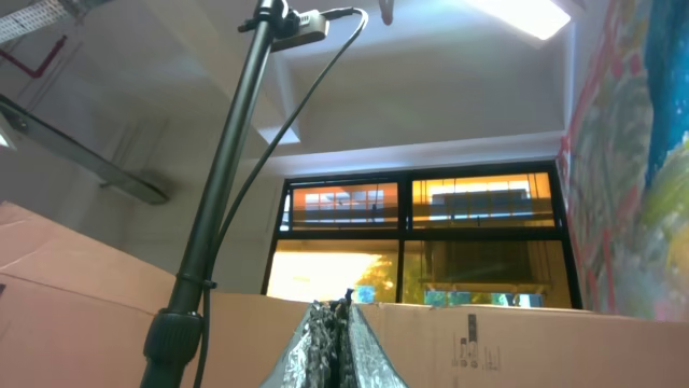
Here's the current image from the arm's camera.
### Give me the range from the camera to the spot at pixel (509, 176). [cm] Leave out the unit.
294.3

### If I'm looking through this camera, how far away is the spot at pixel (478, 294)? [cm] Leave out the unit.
268.9

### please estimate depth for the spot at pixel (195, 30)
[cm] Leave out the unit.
234.8

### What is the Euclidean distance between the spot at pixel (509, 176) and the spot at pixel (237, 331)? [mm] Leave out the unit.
2599

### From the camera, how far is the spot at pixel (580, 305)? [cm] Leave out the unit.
232.3

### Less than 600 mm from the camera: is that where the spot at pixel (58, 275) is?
No

